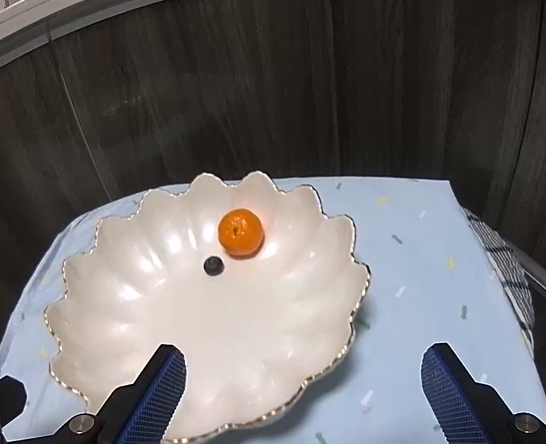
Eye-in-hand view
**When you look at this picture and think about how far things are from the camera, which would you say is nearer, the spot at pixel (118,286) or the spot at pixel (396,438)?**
the spot at pixel (396,438)

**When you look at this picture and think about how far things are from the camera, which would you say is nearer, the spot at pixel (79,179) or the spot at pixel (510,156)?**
the spot at pixel (510,156)

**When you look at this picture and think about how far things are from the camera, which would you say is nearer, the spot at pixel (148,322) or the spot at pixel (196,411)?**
the spot at pixel (196,411)

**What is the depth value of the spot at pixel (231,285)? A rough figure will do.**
~36 centimeters

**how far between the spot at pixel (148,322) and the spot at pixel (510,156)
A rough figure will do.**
~44 centimeters

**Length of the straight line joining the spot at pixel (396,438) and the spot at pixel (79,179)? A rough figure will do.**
~55 centimeters

